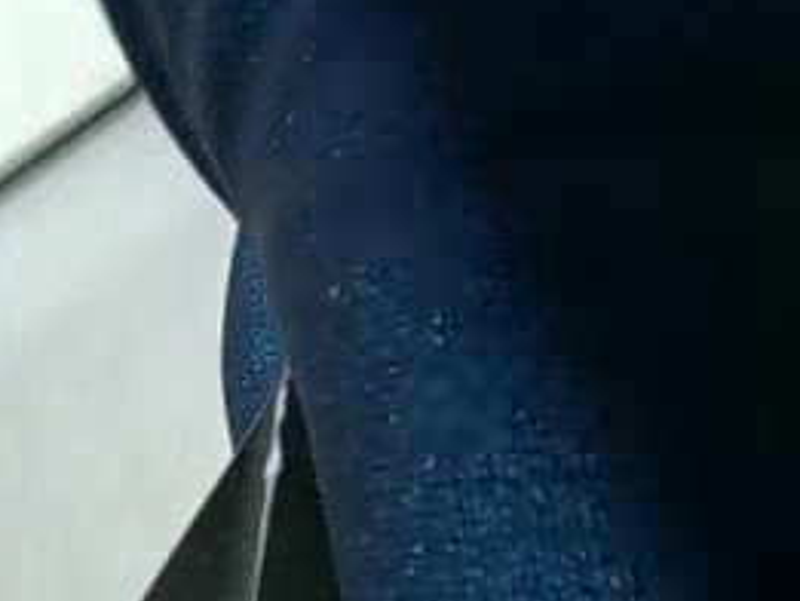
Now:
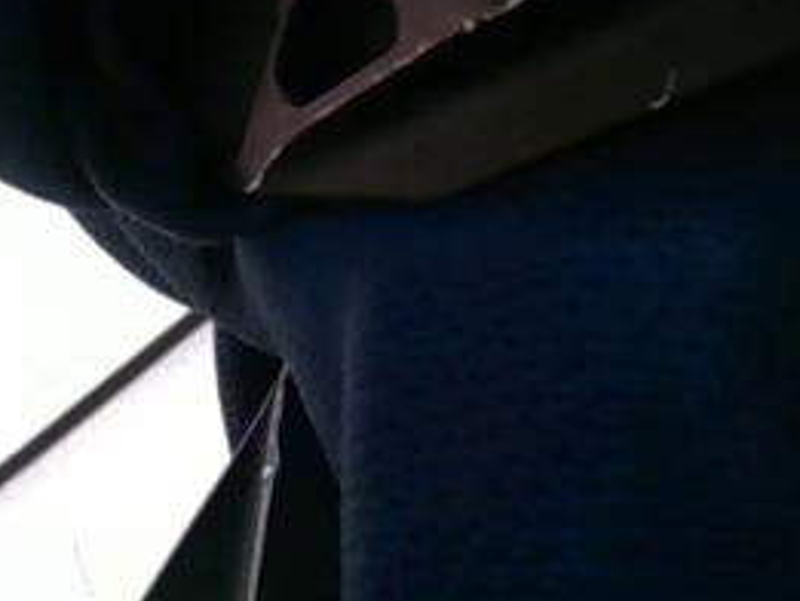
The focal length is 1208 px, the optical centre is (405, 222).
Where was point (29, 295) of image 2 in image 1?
out of view
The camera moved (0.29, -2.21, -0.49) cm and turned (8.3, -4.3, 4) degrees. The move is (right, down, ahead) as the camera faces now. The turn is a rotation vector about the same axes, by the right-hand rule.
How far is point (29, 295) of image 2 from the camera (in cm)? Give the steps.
Same point in image 1: out of view, so can't triangulate
Depth ~ 173.3 cm
